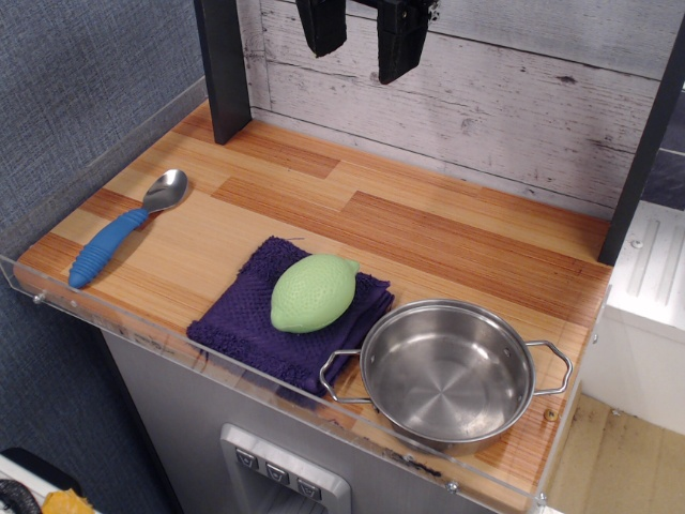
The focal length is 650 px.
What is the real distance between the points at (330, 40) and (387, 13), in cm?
7.5
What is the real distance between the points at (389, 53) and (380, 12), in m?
0.022
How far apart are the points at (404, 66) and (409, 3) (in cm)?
4.3
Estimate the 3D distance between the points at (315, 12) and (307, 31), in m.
0.013
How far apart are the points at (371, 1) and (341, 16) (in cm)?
5.3
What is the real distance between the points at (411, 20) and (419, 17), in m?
0.006
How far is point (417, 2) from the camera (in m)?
0.335
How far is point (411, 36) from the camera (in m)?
0.366
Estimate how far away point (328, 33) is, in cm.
40.1
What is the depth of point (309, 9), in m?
0.382
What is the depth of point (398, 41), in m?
0.346
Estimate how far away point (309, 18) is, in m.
0.385
